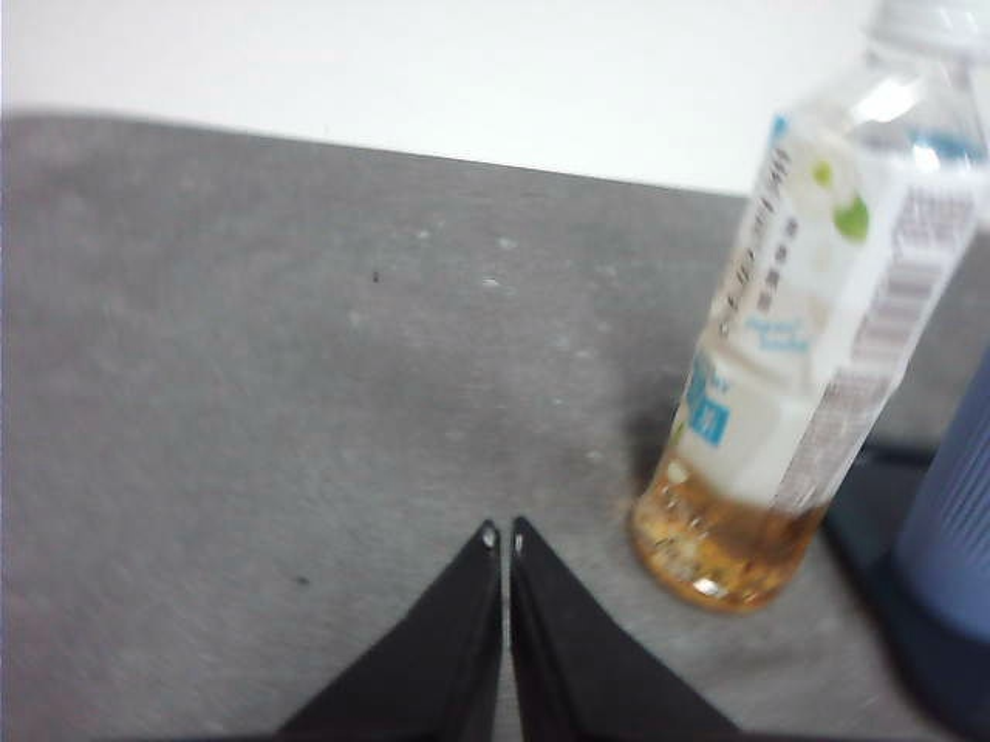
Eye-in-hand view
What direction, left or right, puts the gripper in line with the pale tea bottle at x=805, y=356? right
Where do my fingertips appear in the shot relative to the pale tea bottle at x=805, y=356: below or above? below
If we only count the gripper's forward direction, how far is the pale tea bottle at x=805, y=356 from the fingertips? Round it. 9 cm
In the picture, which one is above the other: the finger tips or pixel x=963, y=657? the finger tips
